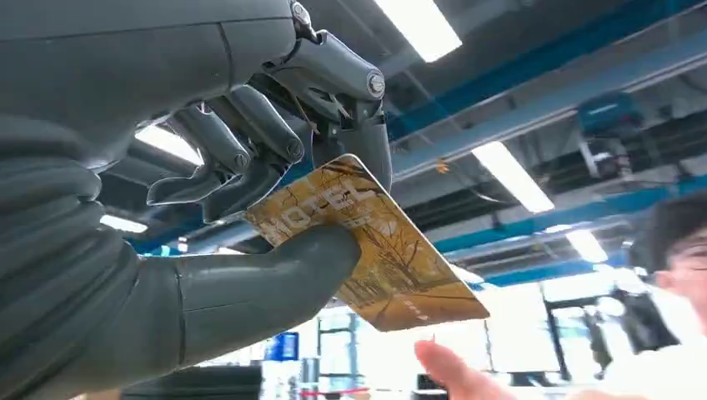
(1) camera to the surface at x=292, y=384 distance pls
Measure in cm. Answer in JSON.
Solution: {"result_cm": 55.8}
